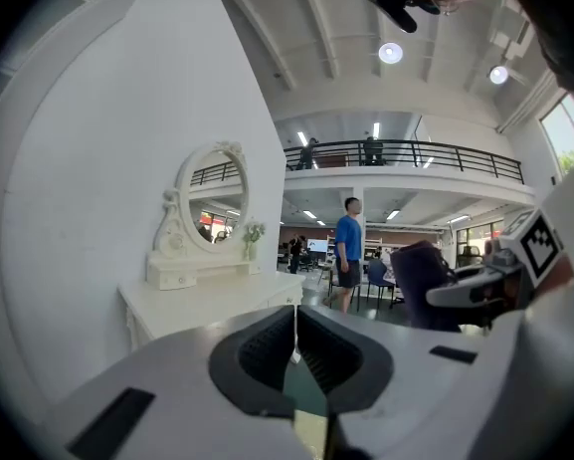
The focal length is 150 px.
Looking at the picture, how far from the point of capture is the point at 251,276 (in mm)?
966

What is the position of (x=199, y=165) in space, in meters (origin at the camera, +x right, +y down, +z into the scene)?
(-0.491, -0.358, 0.736)

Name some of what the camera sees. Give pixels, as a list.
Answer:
- round mirror [216, 199]

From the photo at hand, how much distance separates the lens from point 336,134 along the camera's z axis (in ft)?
14.754

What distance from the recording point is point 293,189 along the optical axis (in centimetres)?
370.9

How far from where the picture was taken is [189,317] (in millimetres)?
352

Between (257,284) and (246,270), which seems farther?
(246,270)

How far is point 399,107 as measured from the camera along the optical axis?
281.8 centimetres

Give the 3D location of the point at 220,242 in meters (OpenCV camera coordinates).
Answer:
(-0.425, 0.079, 0.910)

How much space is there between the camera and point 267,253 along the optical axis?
1.439 m

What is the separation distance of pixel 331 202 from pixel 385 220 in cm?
219.0

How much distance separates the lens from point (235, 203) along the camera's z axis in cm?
105.1

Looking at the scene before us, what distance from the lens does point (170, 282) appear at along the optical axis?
49.4 centimetres

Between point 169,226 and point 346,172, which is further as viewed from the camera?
point 346,172

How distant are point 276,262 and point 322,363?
1.597 metres

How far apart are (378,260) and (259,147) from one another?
9.293ft

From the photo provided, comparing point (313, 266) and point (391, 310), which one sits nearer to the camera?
point (391, 310)

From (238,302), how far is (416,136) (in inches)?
228.64
